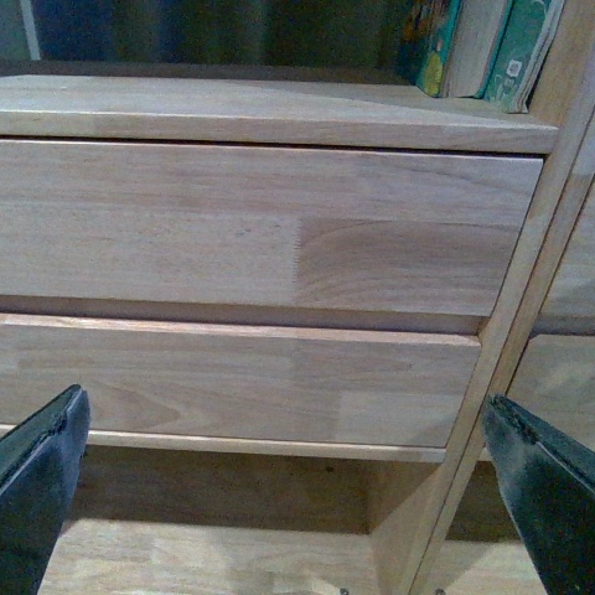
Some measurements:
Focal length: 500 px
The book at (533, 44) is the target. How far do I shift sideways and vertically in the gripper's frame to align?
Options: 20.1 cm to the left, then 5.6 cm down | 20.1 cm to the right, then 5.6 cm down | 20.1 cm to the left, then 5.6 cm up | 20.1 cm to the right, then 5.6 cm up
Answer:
20.1 cm to the right, then 5.6 cm up
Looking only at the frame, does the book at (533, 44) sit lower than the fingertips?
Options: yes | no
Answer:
no
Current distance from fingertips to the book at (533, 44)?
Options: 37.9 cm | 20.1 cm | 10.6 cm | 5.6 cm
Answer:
37.9 cm
